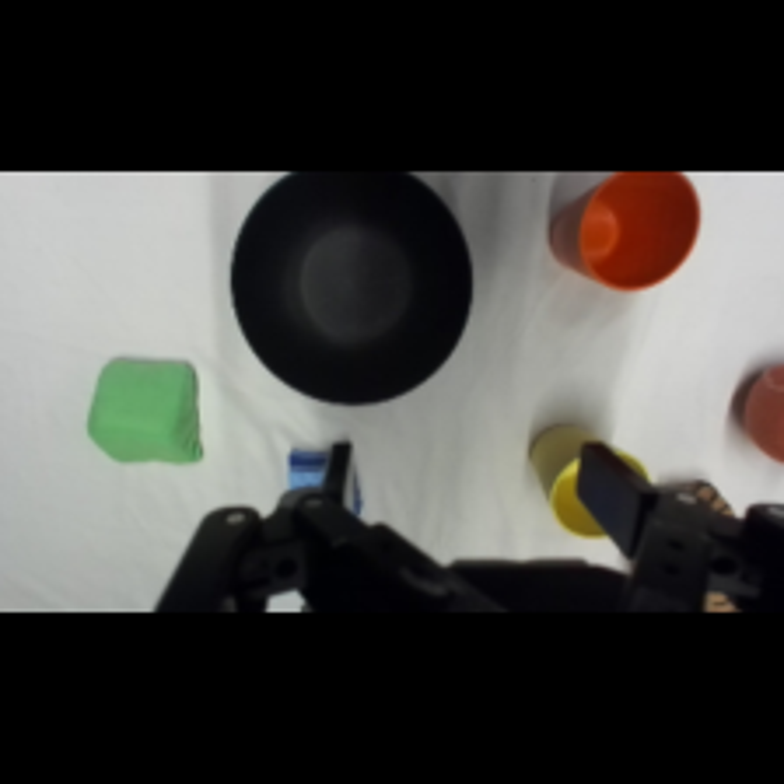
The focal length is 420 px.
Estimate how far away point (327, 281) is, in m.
0.362
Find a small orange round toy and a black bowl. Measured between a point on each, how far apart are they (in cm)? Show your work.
Small orange round toy: at (764, 400), depth ~ 35.9 cm
Black bowl: at (351, 288), depth ~ 36.4 cm
Difference across the image ~ 36.4 cm
Depth difference = 36.4 - 35.9 = 0.5 cm
Distance = sqrt(difference across the image**2 + depth difference**2) = sqrt(36.4**2 + 0.5**2) = 36.4 cm
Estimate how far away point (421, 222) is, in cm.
31.9
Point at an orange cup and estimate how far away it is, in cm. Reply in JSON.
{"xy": [631, 232], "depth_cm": 33.5}
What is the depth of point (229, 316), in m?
0.372
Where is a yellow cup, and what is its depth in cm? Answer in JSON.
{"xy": [558, 453], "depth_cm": 35.9}
